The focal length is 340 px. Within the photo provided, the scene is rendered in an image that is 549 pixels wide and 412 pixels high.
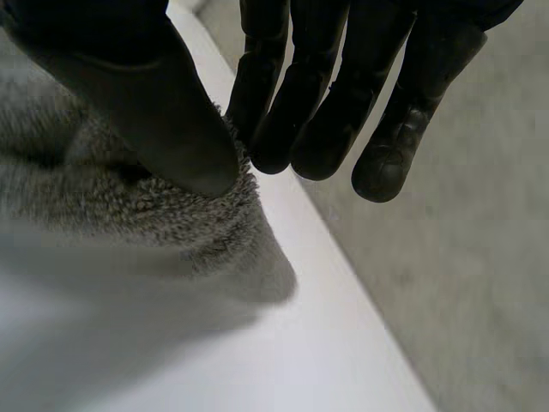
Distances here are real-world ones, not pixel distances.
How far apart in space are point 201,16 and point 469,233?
0.770 m

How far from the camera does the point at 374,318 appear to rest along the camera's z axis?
0.560m

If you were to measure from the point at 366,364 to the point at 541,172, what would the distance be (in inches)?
14.54

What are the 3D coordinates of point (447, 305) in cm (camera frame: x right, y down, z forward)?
(28.1, 16.3, 53.6)

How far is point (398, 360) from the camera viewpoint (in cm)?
53.6

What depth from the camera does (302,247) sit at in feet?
1.646

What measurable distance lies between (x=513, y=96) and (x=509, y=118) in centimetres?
3.2

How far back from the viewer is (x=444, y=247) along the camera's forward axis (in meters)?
0.541

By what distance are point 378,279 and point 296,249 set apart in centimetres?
20.1

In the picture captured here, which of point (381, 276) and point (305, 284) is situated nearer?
point (305, 284)

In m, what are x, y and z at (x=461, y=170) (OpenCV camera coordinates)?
(0.301, -0.052, 0.534)

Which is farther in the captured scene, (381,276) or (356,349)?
(381,276)

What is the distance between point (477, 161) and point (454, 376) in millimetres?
339

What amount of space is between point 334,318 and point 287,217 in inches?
6.38

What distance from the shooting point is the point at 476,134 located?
0.524 meters

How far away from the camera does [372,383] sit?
0.449 metres

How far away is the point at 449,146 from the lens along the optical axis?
544mm

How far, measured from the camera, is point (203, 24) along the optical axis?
82.9cm

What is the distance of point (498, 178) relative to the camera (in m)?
0.507

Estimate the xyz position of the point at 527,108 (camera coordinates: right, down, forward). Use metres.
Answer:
(0.376, -0.139, 0.492)
